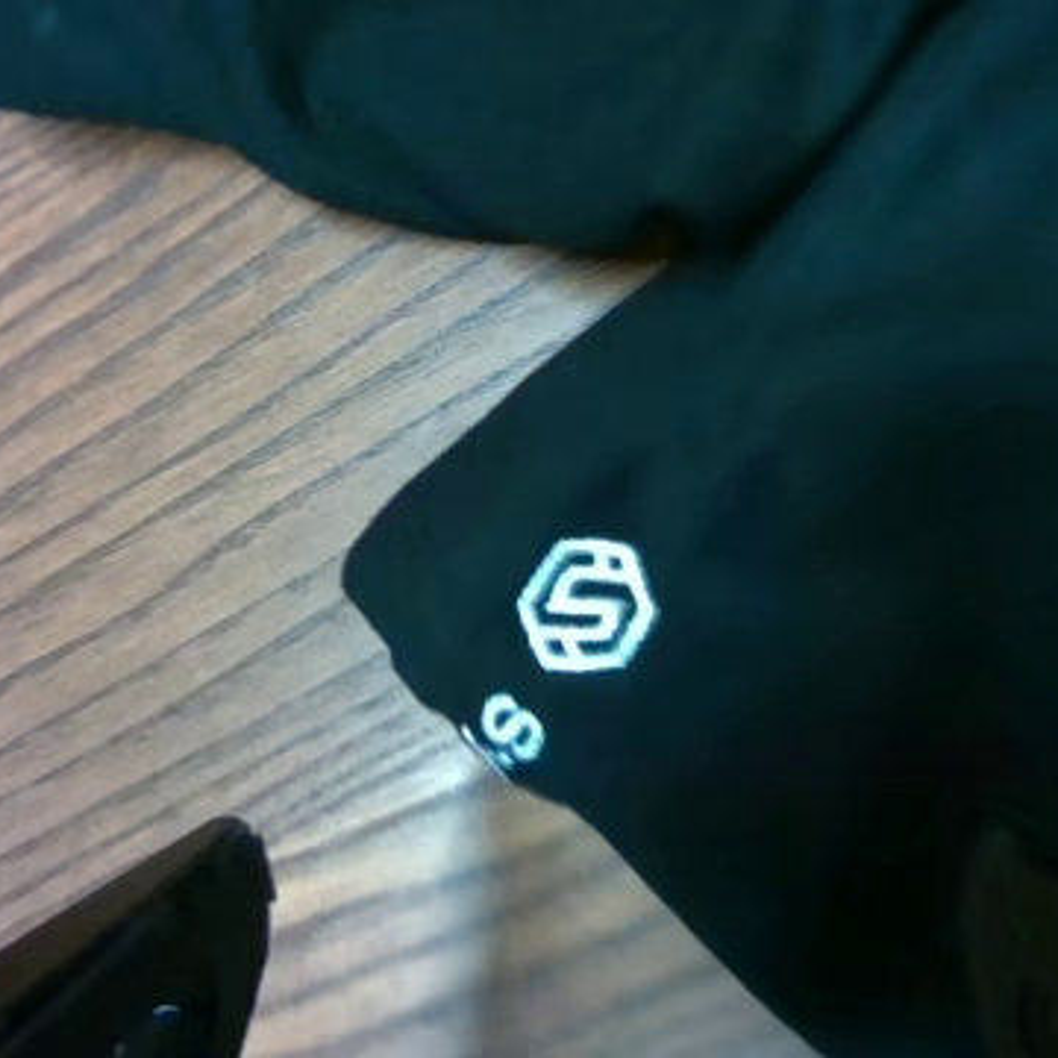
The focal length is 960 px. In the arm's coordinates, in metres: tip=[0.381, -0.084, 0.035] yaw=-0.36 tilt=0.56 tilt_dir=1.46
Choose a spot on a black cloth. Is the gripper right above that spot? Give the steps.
Black cloth: pixel (1050, 436)
Where the gripper would land: (652, 814)
Error right in the image ≈ 0.054 m
Error up in the image ≈ 0.051 m
Image right, in the arm's axes = (cos(yaw), sin(yaw)) = (cos(-0.36), sin(-0.36)) = (0.936, -0.352)
Image up, in the arm's axes = (-sin(yaw), cos(yaw)) = (0.352, 0.936)
Move = error right × image right + error up × image up = 0.054 × (0.936, -0.352) + 0.051 × (0.352, 0.936) = (0.068, 0.029) m
New position = tip + move = (0.381, -0.084) + (0.068, 0.029) = (0.449, -0.055) m
Distance to move = √(0.068² + 0.029²) = 0.074 m
Lined up (within 0.02 m)? 0.074 ≥ 0.02, so no
